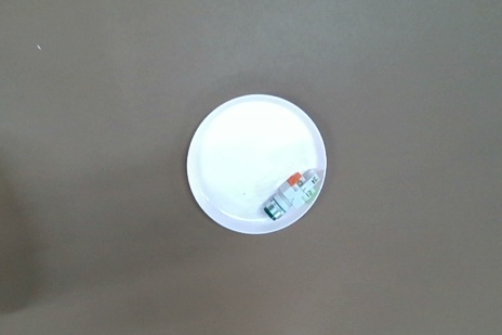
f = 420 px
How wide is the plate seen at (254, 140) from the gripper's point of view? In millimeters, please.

My estimate is 184 mm.

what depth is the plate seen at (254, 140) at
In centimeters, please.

I'd say 55.6 cm.

